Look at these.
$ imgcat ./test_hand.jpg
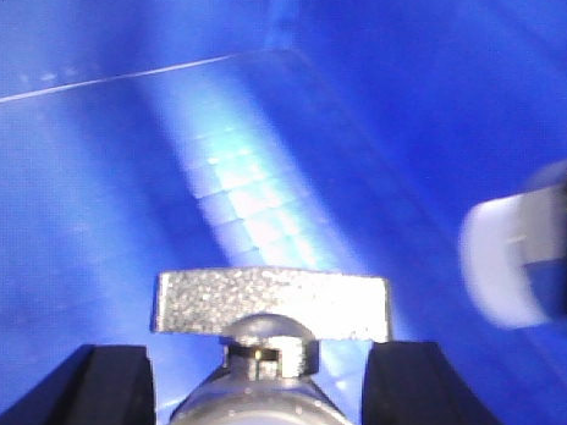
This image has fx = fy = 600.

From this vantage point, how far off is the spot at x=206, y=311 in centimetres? 10.5 centimetres
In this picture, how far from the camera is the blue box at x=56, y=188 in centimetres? 34.8 centimetres
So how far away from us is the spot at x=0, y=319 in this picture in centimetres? 29.4 centimetres
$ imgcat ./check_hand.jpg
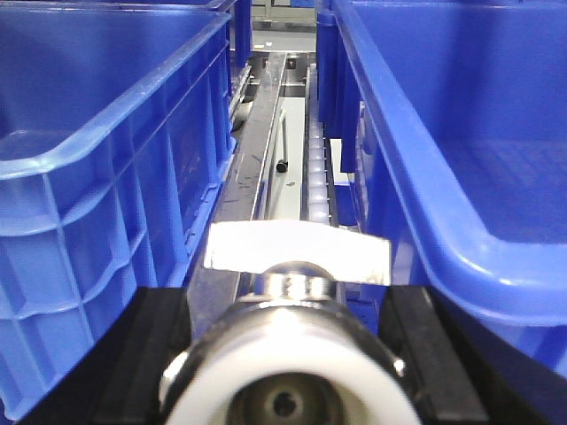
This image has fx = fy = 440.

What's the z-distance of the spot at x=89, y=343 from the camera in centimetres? 23.0 centimetres
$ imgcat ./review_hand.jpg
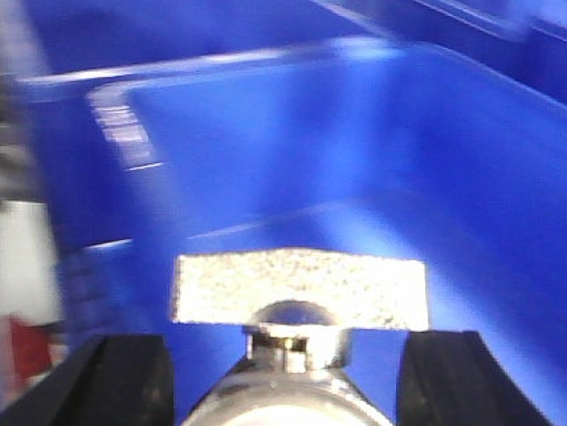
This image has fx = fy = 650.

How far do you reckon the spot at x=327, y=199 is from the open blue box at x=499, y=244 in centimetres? 17.2 centimetres
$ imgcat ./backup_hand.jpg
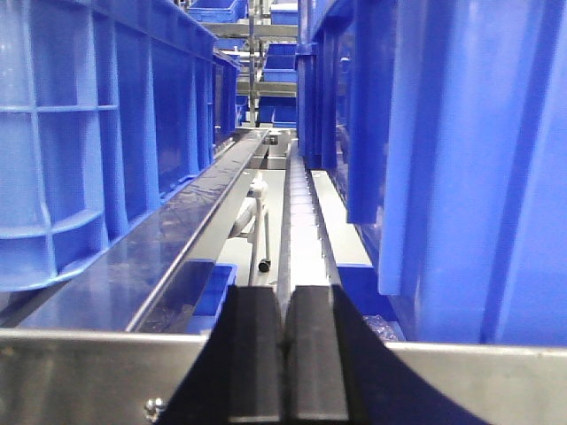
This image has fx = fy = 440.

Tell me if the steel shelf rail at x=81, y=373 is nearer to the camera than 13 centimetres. no
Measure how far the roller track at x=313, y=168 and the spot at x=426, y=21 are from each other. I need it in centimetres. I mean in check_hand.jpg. 20.9 centimetres
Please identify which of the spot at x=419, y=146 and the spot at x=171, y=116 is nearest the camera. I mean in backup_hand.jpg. the spot at x=419, y=146
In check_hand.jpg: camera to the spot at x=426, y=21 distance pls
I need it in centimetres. 49.4 centimetres
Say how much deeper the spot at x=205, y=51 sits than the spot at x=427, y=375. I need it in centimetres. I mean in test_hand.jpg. 33.2 centimetres
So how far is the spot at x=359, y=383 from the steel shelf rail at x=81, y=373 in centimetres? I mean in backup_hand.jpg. 13.3 centimetres
